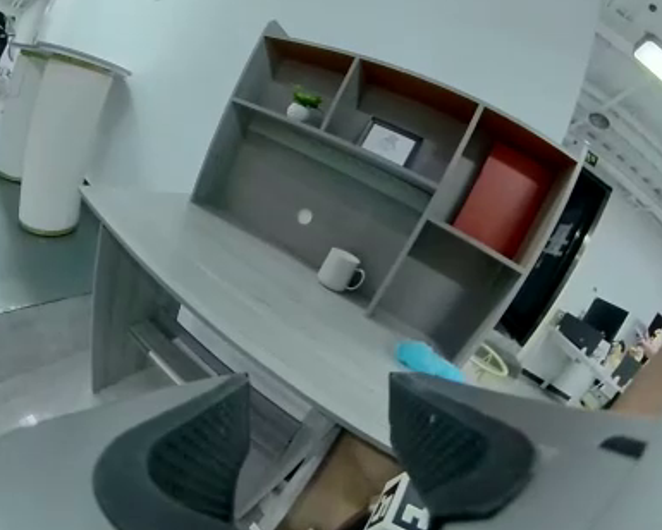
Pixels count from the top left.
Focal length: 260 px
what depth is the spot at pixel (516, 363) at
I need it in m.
About 2.818 m
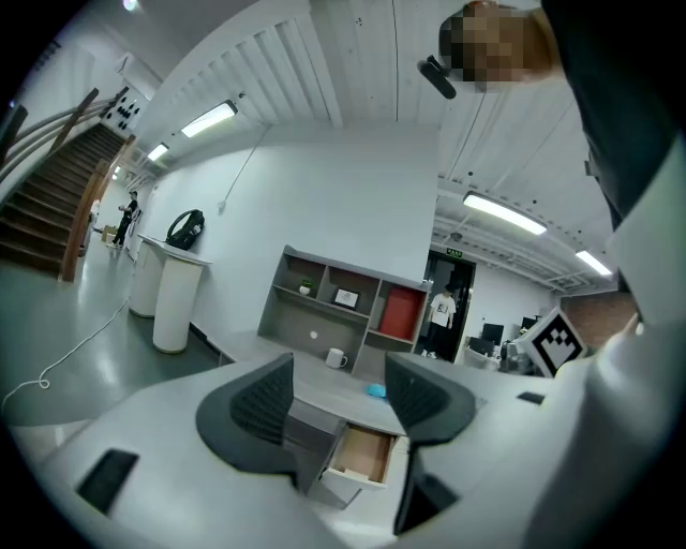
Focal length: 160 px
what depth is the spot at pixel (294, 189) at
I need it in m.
About 1.268 m
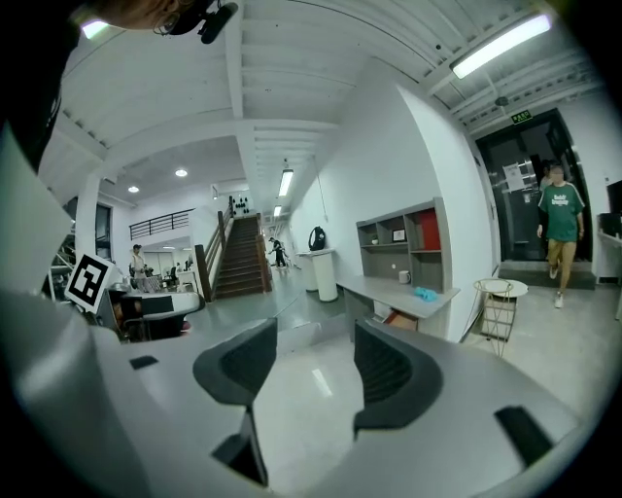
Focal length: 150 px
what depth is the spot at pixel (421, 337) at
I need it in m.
About 0.066 m
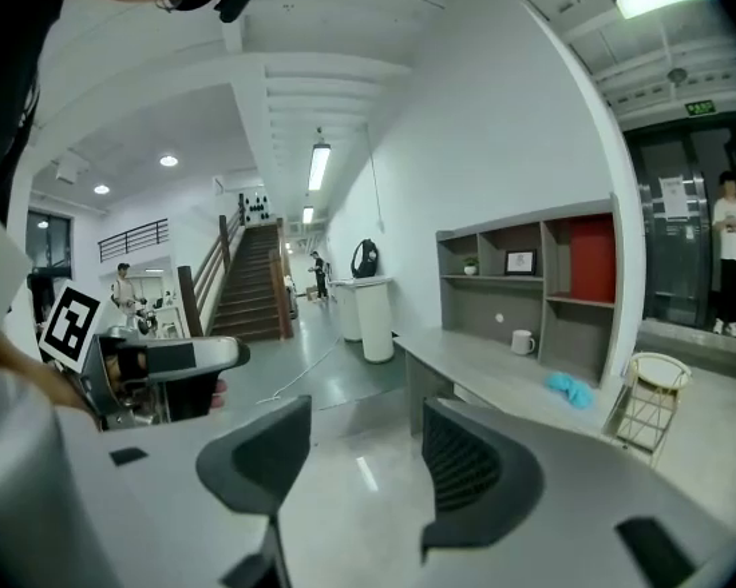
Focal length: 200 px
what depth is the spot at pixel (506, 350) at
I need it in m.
About 0.824 m
